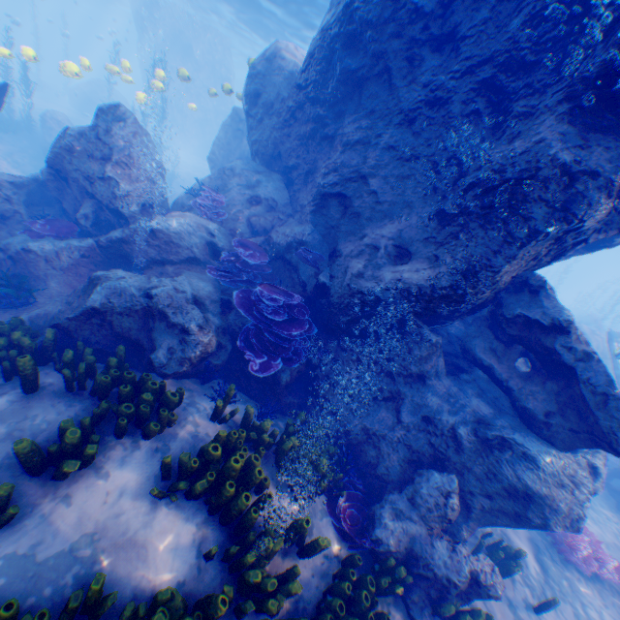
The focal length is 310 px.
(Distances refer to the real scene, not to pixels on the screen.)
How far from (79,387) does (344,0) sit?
9.43 meters

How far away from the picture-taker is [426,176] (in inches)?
253

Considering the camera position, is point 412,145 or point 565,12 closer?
point 565,12

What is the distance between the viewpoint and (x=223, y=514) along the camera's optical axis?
409 centimetres

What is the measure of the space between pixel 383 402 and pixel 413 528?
2.23 meters

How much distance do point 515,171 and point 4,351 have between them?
8379 mm

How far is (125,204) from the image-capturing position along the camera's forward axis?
27.0ft

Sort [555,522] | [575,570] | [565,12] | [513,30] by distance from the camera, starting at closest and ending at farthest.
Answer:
[565,12]
[513,30]
[555,522]
[575,570]

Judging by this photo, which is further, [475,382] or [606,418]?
[475,382]

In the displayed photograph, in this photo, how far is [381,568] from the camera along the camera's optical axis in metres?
4.87

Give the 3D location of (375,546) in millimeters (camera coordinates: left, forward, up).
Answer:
(-1047, 4965, -3793)

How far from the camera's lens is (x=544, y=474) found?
215 inches

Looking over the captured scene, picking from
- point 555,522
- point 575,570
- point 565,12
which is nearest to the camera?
point 565,12

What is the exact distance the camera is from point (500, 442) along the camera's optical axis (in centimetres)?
570

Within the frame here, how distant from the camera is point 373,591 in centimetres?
433

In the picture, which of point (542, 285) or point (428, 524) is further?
point (542, 285)

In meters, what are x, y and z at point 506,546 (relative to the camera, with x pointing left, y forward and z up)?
(-4.06, 6.42, -4.91)

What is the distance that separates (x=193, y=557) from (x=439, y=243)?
609 cm

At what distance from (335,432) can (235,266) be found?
4.67m

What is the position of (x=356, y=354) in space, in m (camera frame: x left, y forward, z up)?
(-1.01, 6.82, -0.97)

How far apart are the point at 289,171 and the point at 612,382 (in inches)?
369

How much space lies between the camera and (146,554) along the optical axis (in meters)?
3.60

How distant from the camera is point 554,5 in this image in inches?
184
